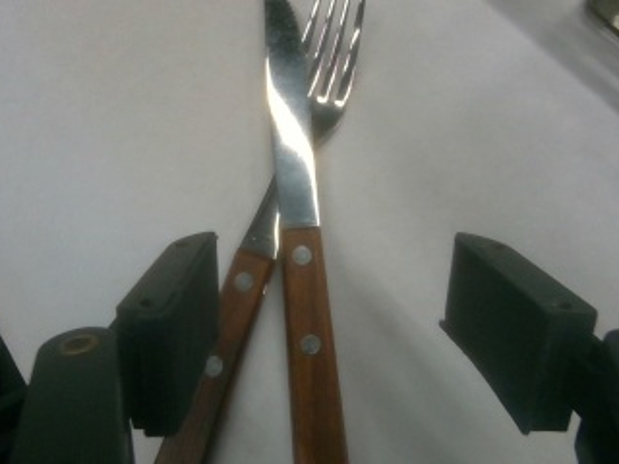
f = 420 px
Compute the depth of pixel 283,362 in camera coordinates. I need it in cm. A rough figure will do. -> 13
Pick the farther one: pixel 538,277 or pixel 314,246. -> pixel 314,246
Using depth, how far is pixel 37,169 from pixel 190,99 (cm)? A rough figure will do. -> 6
Guess how far pixel 190,99 is from the lens. I need it in cm. A rough figure will do. -> 16
Tell me whether pixel 37,169 is closer to the camera than pixel 438,430. -> No.
From the viewpoint of this shot, is pixel 337,231 under 35 cm away? -> Yes.
